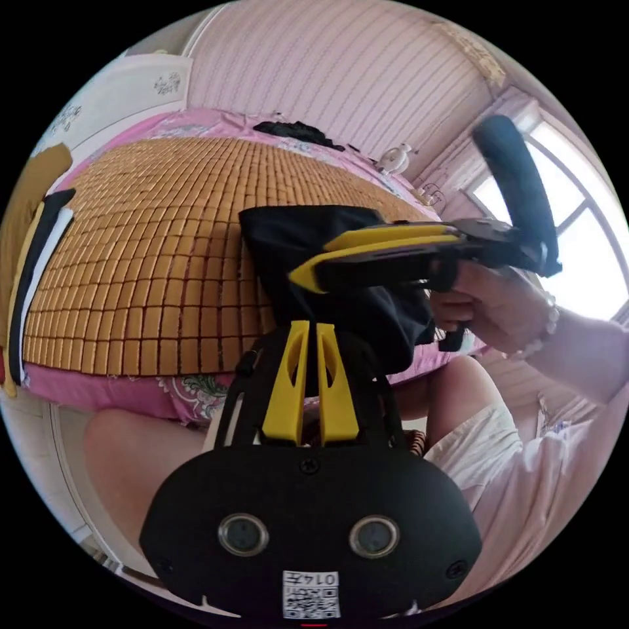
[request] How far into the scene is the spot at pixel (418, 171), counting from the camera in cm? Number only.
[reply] 167
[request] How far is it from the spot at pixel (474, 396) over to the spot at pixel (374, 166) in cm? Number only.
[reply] 169
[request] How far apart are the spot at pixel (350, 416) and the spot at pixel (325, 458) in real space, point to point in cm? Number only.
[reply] 2
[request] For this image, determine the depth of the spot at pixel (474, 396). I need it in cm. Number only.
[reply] 31
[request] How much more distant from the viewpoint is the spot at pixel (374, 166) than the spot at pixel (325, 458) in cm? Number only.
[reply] 111
